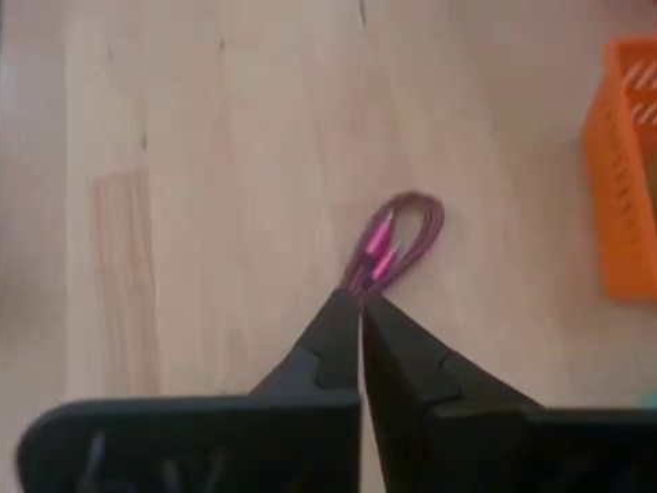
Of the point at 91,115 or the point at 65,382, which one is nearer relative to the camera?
the point at 65,382

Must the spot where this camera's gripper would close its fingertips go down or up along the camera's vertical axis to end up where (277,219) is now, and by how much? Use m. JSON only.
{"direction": "up", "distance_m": 0.032}

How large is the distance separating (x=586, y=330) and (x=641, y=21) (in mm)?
188

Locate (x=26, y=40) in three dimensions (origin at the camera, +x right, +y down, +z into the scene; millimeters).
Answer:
(-192, -131, 280)

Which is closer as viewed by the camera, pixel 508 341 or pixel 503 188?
pixel 508 341

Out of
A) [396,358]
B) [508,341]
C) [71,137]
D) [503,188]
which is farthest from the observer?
[71,137]

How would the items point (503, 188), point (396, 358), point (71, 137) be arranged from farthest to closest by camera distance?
point (71, 137)
point (503, 188)
point (396, 358)

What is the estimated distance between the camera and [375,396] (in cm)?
8.6

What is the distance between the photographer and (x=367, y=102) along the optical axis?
25.2cm

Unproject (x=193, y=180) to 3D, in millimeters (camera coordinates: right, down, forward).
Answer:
(-73, -36, 242)

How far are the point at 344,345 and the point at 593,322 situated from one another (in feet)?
0.59

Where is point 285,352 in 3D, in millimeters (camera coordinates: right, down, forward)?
(-20, 50, 212)

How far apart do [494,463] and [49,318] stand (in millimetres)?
238

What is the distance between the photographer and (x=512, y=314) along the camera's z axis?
21.2 centimetres

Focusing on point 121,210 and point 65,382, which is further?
point 121,210

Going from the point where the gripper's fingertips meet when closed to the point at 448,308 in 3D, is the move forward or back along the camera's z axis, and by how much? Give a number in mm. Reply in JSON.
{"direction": "forward", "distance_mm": 105}

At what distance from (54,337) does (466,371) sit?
0.22 m

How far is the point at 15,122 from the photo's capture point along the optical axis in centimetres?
26.1

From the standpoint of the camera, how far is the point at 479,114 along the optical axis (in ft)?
0.81

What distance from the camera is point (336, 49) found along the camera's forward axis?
0.26 metres

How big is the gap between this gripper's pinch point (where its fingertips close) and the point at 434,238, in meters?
0.12

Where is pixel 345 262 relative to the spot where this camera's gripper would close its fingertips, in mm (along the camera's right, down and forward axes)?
(-1, -11, 114)

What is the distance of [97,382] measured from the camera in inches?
8.34

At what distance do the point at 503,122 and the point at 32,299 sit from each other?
0.872 ft

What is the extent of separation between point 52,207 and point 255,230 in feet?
0.38

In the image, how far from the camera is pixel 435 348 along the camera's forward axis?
0.250 feet

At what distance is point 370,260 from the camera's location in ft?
0.69
